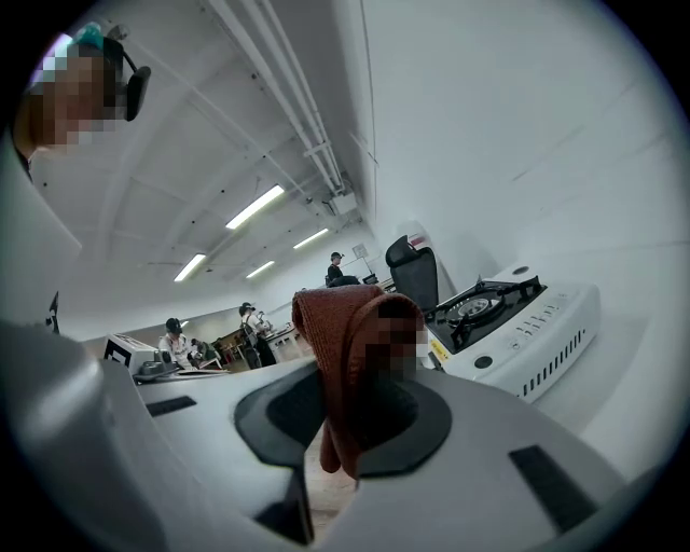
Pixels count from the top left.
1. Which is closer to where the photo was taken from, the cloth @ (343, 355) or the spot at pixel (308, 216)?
Out of the cloth @ (343, 355) and the spot at pixel (308, 216), closest to the camera is the cloth @ (343, 355).
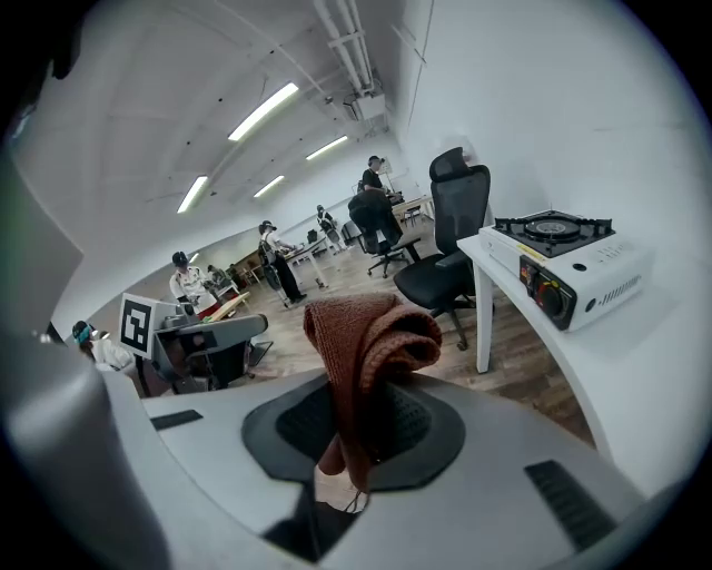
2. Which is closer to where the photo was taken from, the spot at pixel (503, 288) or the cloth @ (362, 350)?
Out of the spot at pixel (503, 288) and the cloth @ (362, 350), closest to the camera is the cloth @ (362, 350).
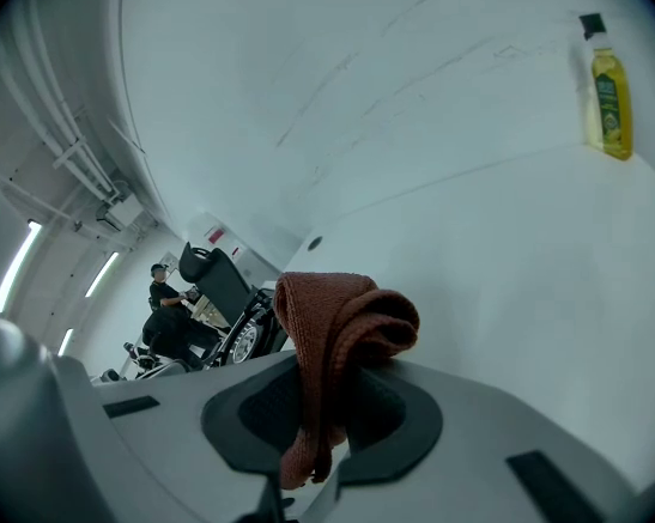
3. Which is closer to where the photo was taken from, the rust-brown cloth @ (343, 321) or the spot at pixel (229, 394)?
Out of the rust-brown cloth @ (343, 321) and the spot at pixel (229, 394), closest to the camera is the spot at pixel (229, 394).
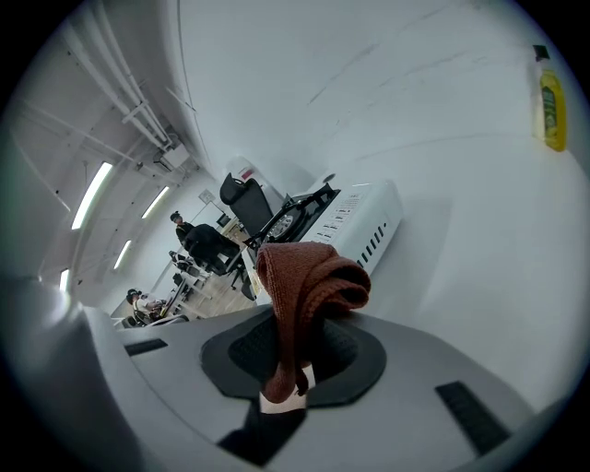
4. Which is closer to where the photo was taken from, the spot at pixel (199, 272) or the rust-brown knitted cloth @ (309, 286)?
Out of the spot at pixel (199, 272) and the rust-brown knitted cloth @ (309, 286), closest to the camera is the rust-brown knitted cloth @ (309, 286).
